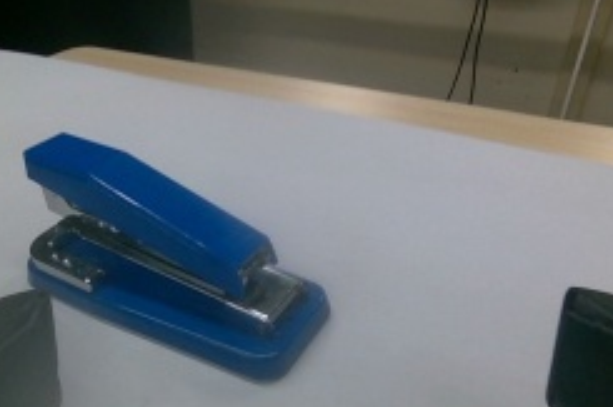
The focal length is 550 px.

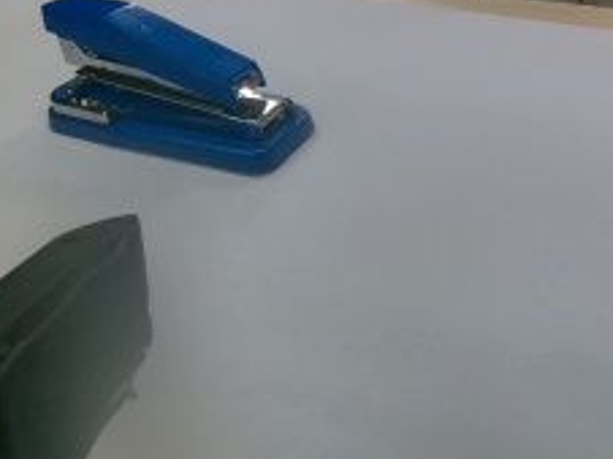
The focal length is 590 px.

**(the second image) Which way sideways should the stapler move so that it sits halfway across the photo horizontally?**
right

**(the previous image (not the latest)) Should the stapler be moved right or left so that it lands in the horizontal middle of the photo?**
right

